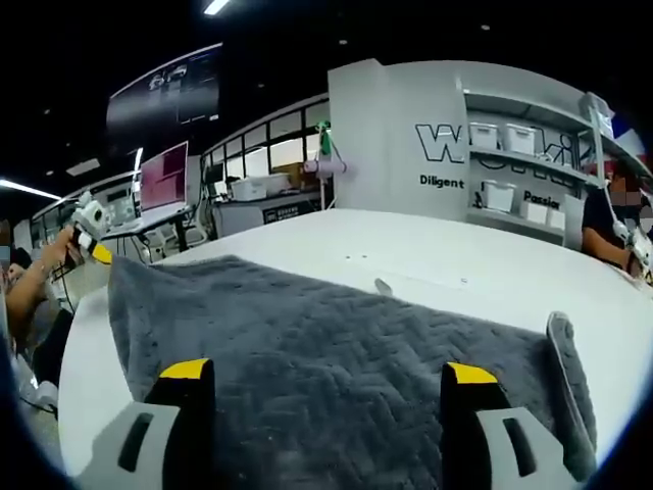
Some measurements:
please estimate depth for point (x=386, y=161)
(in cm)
It's 235.6 centimetres away.

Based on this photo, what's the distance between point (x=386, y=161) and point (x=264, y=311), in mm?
My estimate is 2581 millimetres.

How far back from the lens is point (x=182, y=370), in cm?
Estimated at 8.0 centimetres.

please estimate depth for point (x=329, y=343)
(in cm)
Roughly 21.1 centimetres.

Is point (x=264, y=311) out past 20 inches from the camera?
no

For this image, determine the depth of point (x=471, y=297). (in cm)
Close to 26.9 centimetres.

